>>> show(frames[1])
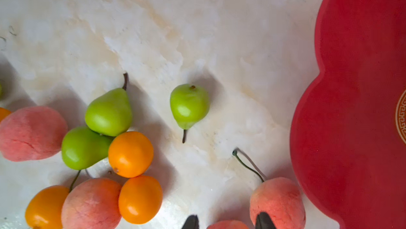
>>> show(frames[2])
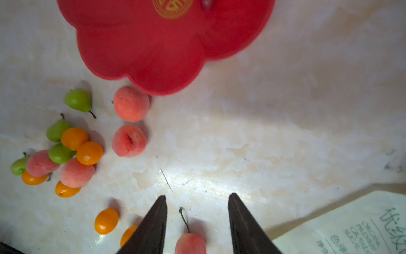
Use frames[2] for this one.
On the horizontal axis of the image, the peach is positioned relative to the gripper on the left.
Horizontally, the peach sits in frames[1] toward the left.
